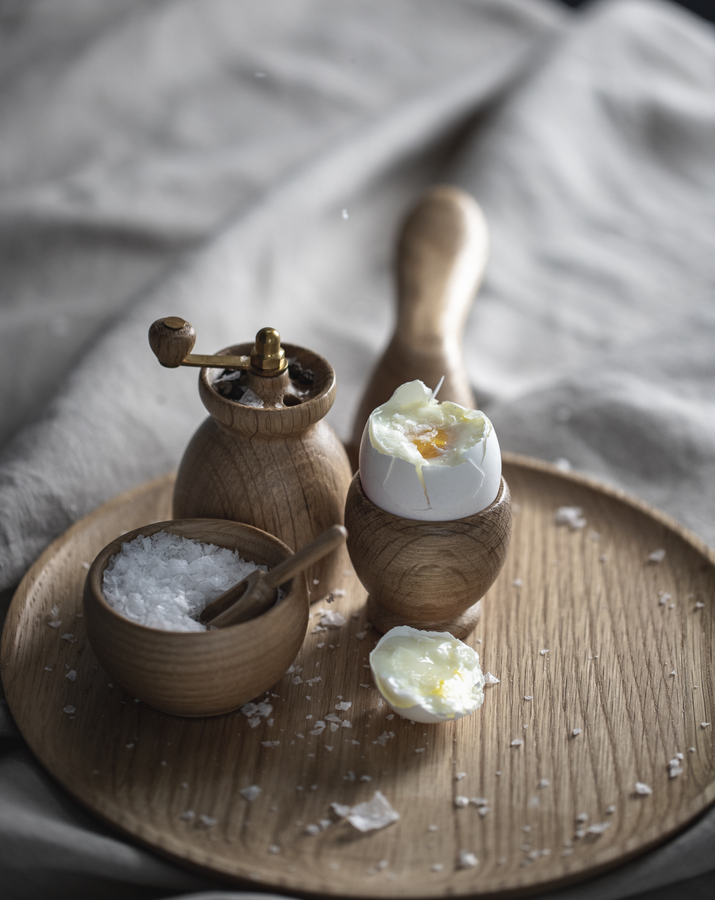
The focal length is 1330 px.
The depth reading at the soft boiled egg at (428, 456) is 411 mm.
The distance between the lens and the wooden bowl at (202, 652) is 384 mm.
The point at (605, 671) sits 438 mm from the camera.
